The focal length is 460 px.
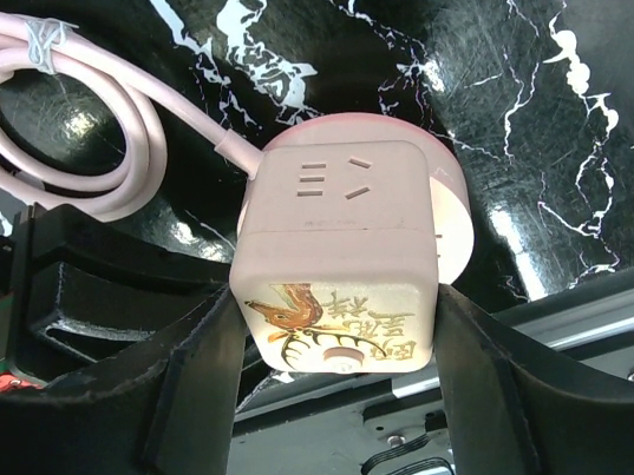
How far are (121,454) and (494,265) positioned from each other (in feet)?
0.715

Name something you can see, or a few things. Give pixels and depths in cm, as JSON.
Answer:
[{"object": "pale pink cube socket", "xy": [334, 242], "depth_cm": 12.2}]

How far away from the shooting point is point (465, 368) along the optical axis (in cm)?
10.7

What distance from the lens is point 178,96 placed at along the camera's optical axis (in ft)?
0.584

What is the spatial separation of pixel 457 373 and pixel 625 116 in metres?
0.147

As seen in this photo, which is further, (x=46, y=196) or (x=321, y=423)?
(x=321, y=423)

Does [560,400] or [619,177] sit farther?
[619,177]

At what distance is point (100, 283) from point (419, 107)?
13.8cm

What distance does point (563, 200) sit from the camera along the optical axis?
21.6cm

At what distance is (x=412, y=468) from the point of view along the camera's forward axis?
0.338 m

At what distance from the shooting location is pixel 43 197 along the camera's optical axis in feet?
0.748

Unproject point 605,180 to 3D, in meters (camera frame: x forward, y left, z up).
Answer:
(0.207, -0.135, 0.027)

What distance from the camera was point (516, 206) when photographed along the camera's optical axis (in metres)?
0.220

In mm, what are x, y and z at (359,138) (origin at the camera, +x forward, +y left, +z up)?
(161, -15, 35)

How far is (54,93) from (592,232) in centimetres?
26.0

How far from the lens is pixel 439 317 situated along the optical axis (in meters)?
0.137

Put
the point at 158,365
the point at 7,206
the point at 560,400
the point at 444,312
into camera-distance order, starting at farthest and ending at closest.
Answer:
the point at 7,206, the point at 444,312, the point at 158,365, the point at 560,400

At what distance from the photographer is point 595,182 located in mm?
208
